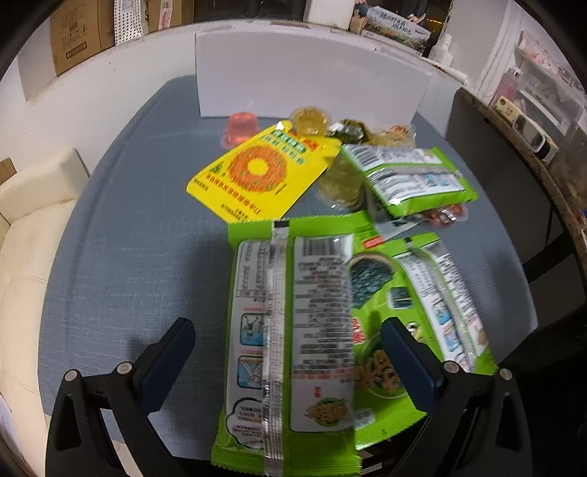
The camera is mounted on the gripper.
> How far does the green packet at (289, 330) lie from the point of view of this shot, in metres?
0.105 m
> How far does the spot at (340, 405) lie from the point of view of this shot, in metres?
0.086 m
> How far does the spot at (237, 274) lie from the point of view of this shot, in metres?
0.123 m
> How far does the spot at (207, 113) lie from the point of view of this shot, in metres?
0.233 m
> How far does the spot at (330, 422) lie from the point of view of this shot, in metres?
0.083 m
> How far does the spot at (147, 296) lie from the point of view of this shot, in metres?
0.127 m
